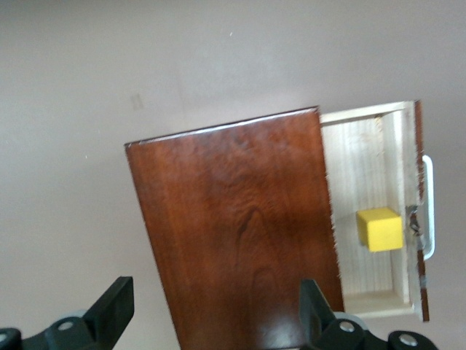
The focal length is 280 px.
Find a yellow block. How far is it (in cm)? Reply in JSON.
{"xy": [379, 225], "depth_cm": 41.0}
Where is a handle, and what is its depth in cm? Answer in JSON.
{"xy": [429, 251], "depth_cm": 43.6}
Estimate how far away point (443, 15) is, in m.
0.48
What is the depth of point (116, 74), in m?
0.56
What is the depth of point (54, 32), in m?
0.56
